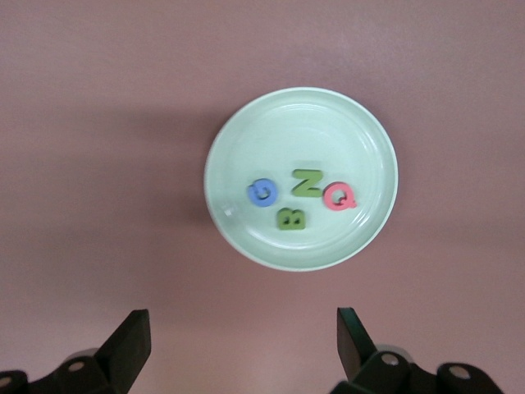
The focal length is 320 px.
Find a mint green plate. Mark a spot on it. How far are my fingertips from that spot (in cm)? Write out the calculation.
Where the fingertips would meet: at (243, 313), depth ~ 16.4 cm
Mint green plate: at (292, 129), depth ~ 33.0 cm
Ahead = object depth - fingertip depth = 33.0 - 16.4 = 16.6 cm
Right of the fingertips ~ 4.0 cm
Down from the fingertips ~ -13.1 cm
Distance = sqrt(ahead**2 + right**2 + down**2) = sqrt(16.6**2 + 4.0**2 + (-13.1)**2) = 21.5 cm
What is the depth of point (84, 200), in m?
0.369
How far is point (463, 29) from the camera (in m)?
0.296
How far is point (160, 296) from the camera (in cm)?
40.8
